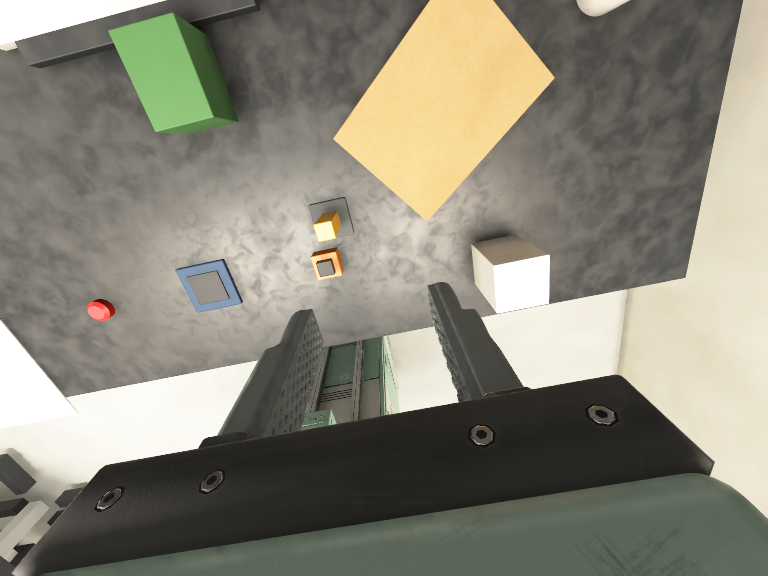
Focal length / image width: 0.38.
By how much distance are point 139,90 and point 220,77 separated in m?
0.12

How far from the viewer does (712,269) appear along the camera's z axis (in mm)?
1091

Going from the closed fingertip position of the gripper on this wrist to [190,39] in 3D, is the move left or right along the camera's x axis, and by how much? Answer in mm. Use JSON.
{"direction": "left", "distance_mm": 256}

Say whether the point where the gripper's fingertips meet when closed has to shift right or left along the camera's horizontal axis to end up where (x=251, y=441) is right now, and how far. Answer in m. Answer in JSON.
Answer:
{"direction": "left", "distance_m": 0.023}

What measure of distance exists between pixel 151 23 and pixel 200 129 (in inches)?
5.30

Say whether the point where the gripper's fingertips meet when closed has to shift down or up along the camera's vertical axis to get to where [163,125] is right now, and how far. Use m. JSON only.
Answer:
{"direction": "up", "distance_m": 0.244}

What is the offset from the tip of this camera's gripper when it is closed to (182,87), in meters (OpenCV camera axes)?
(-0.270, -0.286, 0.272)

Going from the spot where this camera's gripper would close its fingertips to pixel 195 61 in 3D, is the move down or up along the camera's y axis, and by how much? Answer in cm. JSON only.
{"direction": "up", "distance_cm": 31.9}

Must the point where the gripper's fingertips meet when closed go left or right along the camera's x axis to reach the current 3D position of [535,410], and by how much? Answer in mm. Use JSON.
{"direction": "right", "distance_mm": 33}

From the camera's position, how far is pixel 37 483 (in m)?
1.98

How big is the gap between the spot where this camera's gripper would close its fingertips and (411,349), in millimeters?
1524

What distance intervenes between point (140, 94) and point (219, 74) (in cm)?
11.8

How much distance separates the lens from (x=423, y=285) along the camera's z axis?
25.75 inches

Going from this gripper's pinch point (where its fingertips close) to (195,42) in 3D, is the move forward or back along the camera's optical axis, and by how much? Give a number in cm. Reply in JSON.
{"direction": "forward", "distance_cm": 28.0}

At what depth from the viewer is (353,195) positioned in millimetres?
575

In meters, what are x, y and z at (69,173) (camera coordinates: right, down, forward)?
(-0.553, -0.201, 0.547)

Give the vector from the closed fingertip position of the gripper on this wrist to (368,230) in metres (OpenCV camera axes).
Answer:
(-0.025, -0.124, 0.451)

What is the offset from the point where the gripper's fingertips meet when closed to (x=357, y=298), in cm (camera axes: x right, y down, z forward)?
(-5.1, 1.0, 51.0)

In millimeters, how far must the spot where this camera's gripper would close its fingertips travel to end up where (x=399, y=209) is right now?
466

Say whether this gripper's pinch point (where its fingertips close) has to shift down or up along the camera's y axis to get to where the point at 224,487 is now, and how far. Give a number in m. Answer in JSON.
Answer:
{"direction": "down", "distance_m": 0.023}
